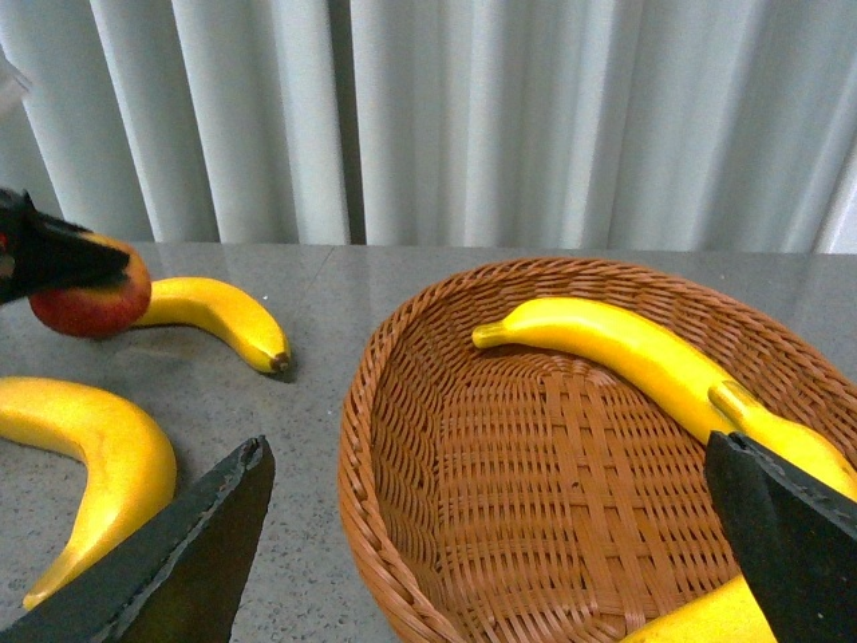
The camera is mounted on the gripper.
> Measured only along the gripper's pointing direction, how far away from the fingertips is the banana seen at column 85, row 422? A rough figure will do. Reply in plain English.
The approach-axis offset between the TCP and the banana seen at column 85, row 422 is 153 millimetres.
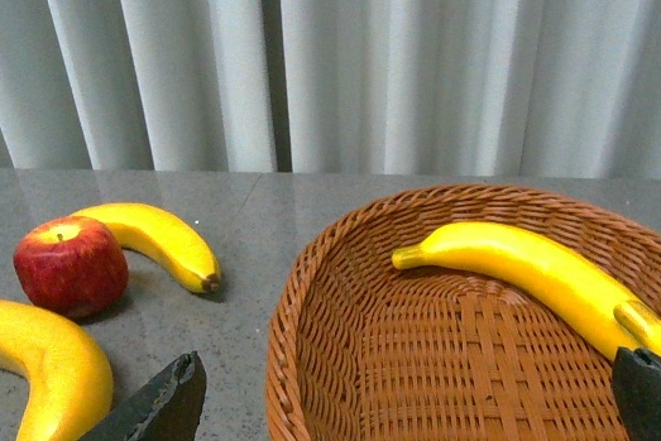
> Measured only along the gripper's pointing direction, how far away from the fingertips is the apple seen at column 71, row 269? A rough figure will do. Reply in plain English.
The approach-axis offset between the TCP and the apple seen at column 71, row 269 is 213 millimetres.
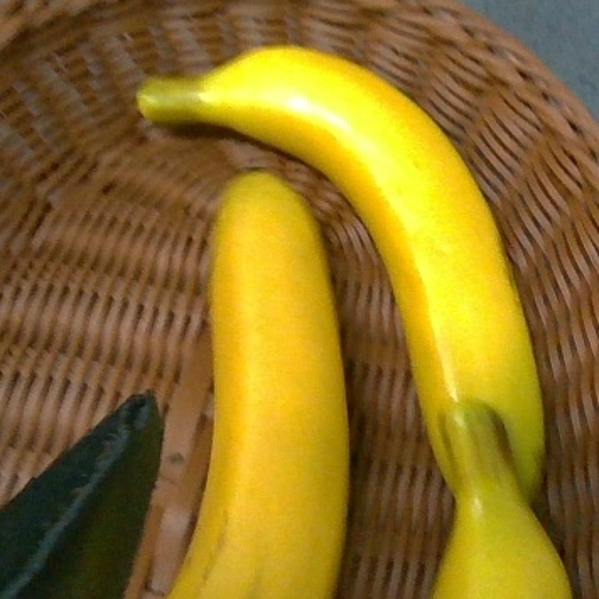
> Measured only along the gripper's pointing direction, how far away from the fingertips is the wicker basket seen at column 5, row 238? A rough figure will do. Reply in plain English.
The approach-axis offset between the TCP and the wicker basket seen at column 5, row 238 is 126 millimetres.
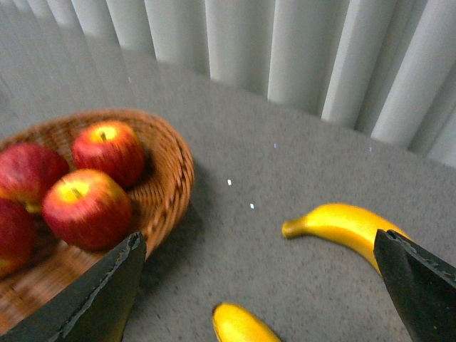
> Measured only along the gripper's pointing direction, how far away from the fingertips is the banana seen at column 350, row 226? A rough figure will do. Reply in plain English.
The approach-axis offset between the TCP and the banana seen at column 350, row 226 is 130 millimetres.
